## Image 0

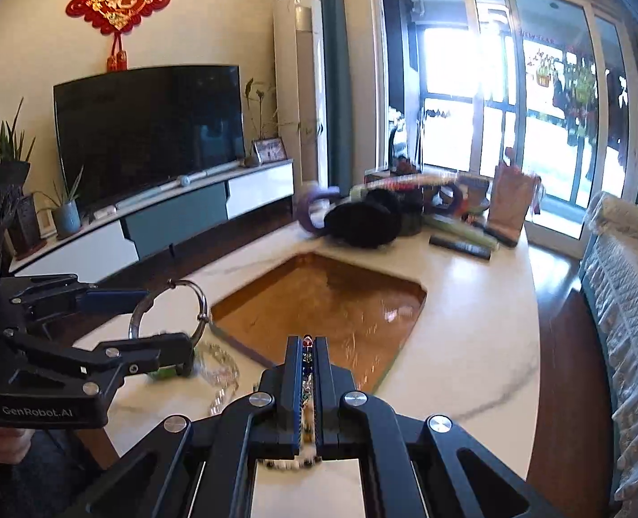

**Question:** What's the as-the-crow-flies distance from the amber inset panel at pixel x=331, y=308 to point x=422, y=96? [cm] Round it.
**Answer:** roughly 366 centimeters

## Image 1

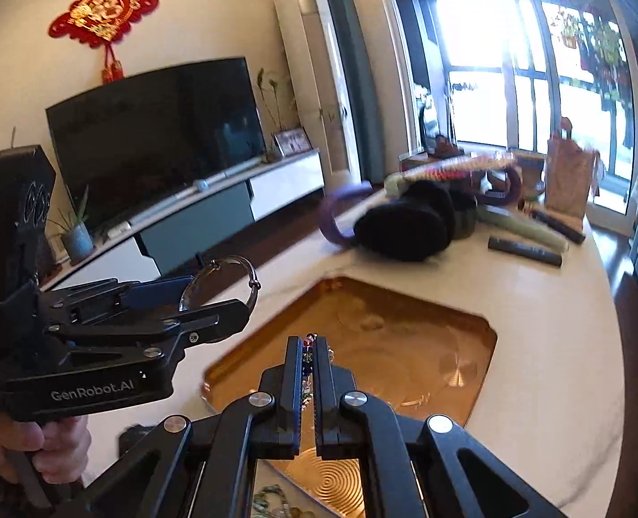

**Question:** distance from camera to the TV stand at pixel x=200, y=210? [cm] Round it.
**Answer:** roughly 116 centimeters

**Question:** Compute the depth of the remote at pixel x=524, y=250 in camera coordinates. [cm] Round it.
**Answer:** roughly 38 centimeters

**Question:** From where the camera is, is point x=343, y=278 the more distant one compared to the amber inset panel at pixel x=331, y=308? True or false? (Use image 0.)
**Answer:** true

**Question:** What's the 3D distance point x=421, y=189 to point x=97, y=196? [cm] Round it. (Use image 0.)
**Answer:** roughly 129 centimeters

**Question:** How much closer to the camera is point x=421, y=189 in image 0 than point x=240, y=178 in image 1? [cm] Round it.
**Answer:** 68 centimeters

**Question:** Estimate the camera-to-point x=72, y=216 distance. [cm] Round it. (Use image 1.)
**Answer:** roughly 80 centimeters

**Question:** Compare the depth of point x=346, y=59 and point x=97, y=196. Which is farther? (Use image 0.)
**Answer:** point x=346, y=59

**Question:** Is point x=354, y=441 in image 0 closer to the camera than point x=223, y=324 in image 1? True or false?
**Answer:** true

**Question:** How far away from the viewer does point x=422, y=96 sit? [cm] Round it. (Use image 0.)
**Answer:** roughly 298 centimeters

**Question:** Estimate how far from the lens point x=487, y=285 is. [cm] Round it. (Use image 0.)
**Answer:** roughly 44 centimeters

